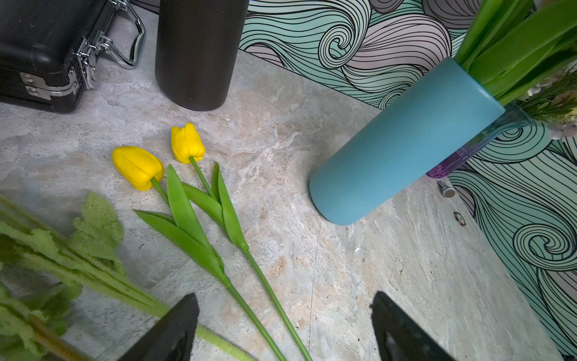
When passing the long green leaf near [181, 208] over to the purple vase near [515, 119], does the object travel rightward in the photo?
A) yes
B) no
=> A
When the long green leaf is dragged toward the photo's centre, which side of it trails, right or left?
A) right
B) left
=> B
If the blue vase near [443, 110] swapped spots with whatever lies at the centre of the frame, would the blue vase near [443, 110] head left or right?
A) right
B) left
=> B
To protect a centred gripper from the purple vase near [515, 119], on which side should a bumper pad go, left or right?
A) right
B) left
=> A
